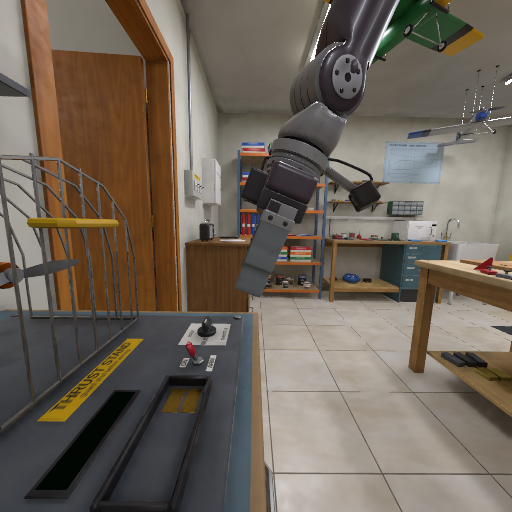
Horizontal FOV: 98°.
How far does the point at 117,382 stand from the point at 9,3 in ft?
2.842

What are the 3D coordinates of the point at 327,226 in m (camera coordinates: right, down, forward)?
(1.142, -0.471, 3.516)

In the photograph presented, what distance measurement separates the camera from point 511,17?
5.607ft

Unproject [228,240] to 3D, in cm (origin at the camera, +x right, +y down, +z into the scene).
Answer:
(-25.5, -14.4, 204.2)

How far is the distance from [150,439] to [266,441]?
1208 millimetres

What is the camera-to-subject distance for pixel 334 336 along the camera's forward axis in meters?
2.163

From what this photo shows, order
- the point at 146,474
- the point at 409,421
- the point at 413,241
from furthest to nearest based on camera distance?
1. the point at 413,241
2. the point at 409,421
3. the point at 146,474

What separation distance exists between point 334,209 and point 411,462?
2990 mm

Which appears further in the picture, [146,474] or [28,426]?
[28,426]

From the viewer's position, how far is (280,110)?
3.163 m

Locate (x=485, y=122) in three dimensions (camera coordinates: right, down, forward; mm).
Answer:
(2491, -1449, 2389)

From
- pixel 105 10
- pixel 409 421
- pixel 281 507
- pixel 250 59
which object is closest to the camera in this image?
pixel 281 507

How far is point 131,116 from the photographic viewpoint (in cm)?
140.1

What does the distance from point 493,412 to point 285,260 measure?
229.3 cm

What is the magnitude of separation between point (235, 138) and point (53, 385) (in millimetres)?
3620

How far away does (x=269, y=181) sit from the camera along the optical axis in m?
0.217

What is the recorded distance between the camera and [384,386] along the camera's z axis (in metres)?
1.500

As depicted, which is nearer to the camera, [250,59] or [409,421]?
[409,421]

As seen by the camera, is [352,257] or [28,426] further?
[352,257]

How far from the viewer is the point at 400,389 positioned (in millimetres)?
1475

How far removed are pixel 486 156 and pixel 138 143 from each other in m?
4.793

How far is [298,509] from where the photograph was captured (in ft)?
2.773

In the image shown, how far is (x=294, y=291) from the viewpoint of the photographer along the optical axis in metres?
3.212
